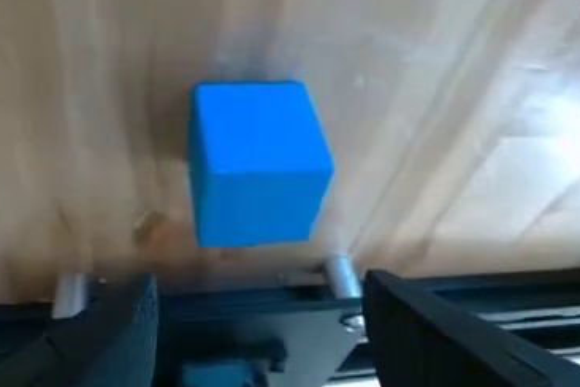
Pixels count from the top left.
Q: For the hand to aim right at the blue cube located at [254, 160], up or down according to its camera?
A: Up.
